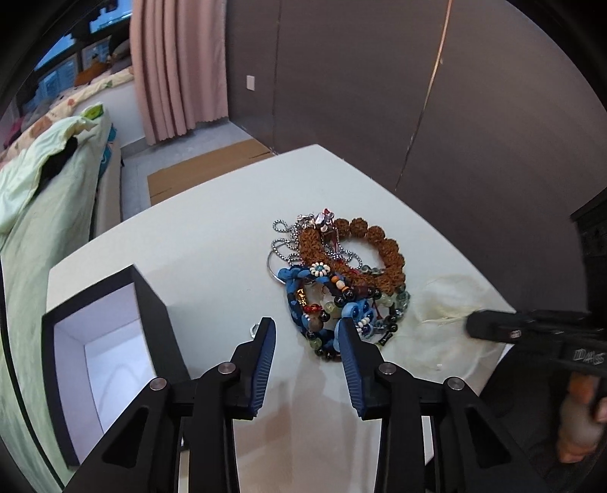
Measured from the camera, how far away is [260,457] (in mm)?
110

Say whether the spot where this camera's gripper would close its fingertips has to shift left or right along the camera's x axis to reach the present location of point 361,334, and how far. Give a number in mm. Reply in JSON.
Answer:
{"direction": "right", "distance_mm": 38}

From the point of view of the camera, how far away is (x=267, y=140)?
1.15m

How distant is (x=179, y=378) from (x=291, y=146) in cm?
108.0

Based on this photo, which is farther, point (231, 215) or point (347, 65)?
point (347, 65)

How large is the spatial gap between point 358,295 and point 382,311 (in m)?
0.04

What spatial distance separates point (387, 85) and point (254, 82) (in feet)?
2.80

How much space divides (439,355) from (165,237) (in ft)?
0.88

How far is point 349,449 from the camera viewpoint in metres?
0.12

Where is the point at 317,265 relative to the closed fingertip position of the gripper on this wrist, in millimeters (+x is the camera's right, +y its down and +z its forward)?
(9, -34, 33)

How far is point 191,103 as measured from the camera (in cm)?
111.7

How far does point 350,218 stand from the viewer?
0.24m

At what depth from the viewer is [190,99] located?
1089mm

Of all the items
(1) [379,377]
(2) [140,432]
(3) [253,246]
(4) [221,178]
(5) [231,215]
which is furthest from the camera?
(4) [221,178]

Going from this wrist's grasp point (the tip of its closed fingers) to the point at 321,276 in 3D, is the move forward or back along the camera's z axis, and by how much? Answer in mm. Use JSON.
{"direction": "forward", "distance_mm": 28}

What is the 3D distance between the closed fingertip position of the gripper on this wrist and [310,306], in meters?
0.04

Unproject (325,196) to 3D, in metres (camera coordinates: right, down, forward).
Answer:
(0.024, -0.077, 0.258)

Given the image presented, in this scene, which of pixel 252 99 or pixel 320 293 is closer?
pixel 320 293

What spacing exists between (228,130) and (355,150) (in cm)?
109.9

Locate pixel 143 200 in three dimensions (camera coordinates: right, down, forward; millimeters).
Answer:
(-785, -310, 904)

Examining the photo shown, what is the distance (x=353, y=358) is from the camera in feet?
0.28

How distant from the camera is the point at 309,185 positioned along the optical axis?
0.27 m

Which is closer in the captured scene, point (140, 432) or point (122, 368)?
point (140, 432)

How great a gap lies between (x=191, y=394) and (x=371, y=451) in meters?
0.13

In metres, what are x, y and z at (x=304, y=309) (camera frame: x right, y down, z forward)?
(-0.001, 0.033, 0.166)

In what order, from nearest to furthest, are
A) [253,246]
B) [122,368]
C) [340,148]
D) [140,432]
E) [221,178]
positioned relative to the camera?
[140,432] < [122,368] < [253,246] < [221,178] < [340,148]

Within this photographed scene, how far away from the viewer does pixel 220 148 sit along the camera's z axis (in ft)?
3.92
